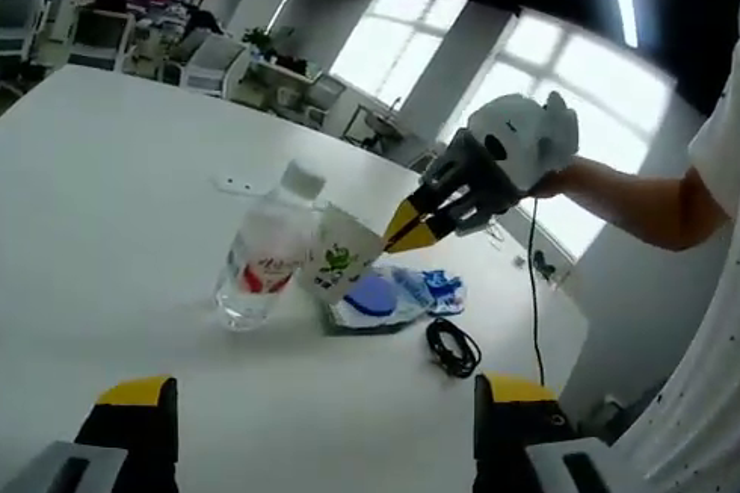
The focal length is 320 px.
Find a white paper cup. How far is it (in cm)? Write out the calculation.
Position in the image: (345, 247)
Edge pixels: (310, 291), (359, 223)
Span in pixels = sqrt((359 - 310)**2 + (291 - 223)**2) = 84 px
Actual span ~ 7.8 cm
Distance from the camera = focal length * actual span / span in pixels = 320 * 7.8 / 84 = 29.7 cm
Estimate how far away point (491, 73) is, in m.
2.431
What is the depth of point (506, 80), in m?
2.311
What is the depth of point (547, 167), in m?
0.199
